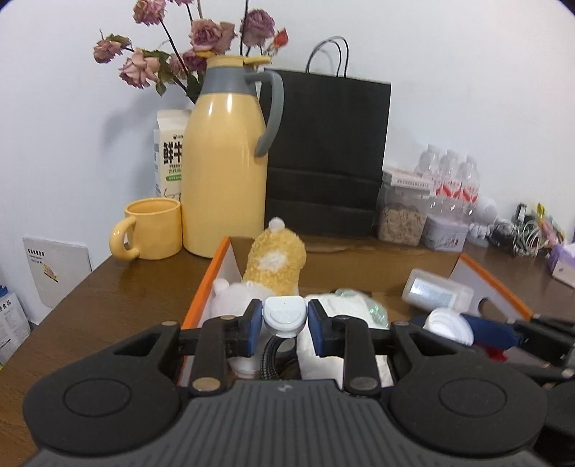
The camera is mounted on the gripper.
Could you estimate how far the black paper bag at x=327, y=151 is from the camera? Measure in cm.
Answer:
I'd estimate 49.0 centimeters.
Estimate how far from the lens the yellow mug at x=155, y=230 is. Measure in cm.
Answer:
Approximately 36.8 centimeters.
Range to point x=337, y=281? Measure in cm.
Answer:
The depth is 33.8 centimeters.
